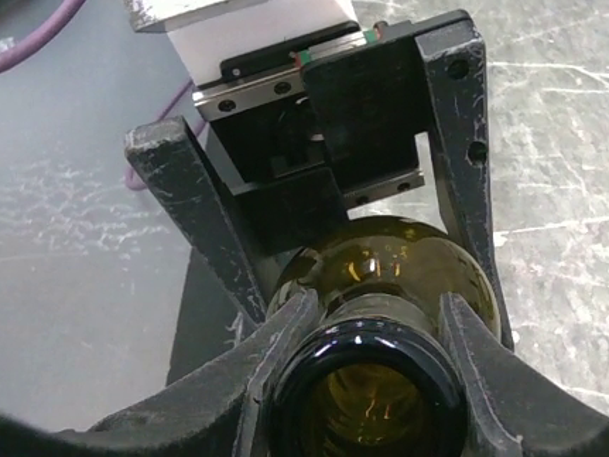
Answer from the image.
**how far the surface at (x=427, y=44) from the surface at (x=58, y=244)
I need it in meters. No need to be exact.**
0.48 meters

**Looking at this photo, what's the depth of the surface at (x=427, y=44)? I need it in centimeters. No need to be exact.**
20 centimeters

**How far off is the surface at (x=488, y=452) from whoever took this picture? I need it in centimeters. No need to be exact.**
6 centimeters

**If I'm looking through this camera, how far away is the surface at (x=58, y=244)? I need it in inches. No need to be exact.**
23 inches

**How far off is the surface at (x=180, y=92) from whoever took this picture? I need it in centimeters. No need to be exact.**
66 centimeters

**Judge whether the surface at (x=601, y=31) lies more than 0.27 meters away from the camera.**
Yep

